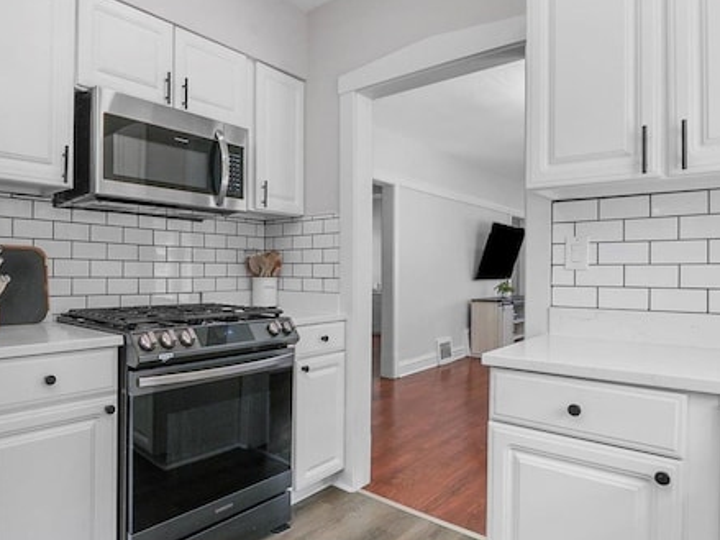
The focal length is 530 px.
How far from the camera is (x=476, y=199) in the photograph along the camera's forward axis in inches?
283

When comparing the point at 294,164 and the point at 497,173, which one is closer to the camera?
the point at 294,164

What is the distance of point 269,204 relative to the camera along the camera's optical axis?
2.72 metres

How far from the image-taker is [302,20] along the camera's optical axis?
2.96 meters

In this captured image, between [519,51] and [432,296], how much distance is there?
13.4 ft

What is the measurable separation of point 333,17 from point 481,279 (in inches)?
199

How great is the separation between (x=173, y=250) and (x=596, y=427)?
6.52 ft

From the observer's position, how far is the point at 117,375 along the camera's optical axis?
1.71 metres

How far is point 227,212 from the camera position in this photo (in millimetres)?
2566

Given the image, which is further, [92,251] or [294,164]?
[294,164]

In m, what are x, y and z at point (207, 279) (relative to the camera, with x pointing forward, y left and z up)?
(2.77, 0.82, -0.05)

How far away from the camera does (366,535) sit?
231 cm

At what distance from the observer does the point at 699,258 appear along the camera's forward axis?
1887 mm

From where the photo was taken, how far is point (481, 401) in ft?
15.4

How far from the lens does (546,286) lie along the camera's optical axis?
215 cm

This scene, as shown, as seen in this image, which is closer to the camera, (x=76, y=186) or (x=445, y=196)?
(x=76, y=186)

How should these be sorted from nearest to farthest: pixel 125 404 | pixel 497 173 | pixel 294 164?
pixel 125 404 < pixel 294 164 < pixel 497 173

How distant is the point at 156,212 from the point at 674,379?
2100 mm

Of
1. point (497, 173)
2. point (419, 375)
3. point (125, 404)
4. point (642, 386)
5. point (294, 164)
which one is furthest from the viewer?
point (497, 173)

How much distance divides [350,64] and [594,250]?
1.54m

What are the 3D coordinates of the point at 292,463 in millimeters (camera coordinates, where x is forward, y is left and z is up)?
(2391, 312, -868)

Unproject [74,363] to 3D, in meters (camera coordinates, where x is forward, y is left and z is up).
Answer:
(1.59, 0.90, -0.30)

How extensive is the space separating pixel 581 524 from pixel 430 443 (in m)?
2.12
